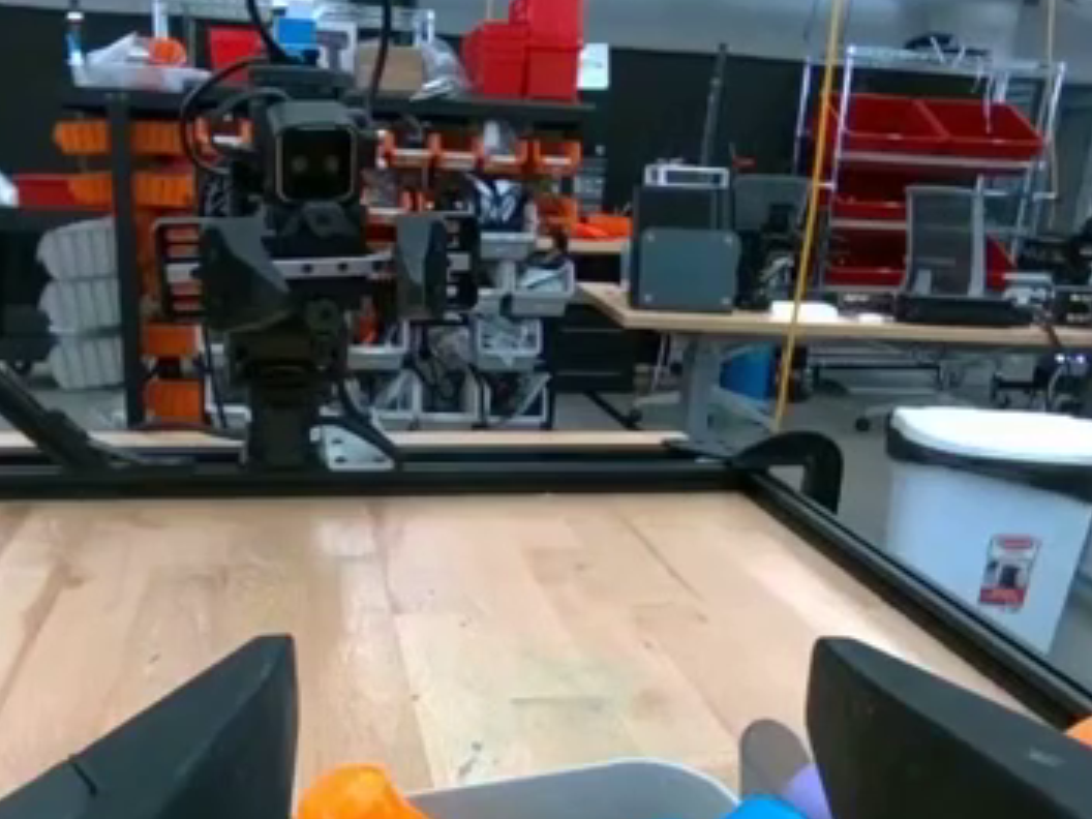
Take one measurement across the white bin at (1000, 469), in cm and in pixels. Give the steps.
True size ≈ 41.0 cm
Opposite edges: (895, 472), (1085, 541)
Apparent size = √((1085 - 895)² + (541 - 472)²) = 202 px
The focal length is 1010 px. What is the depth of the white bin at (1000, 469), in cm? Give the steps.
Depth = focal length · true size / apparent size = 1010 · 41.0 / 202 = 205.0 cm
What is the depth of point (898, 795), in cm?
8.8
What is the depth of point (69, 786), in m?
0.07
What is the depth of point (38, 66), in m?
4.25
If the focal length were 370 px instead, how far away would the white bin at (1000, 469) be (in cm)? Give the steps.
Depth = focal length · true size / apparent size = 370 · 41.0 / 202 = 75.1 cm
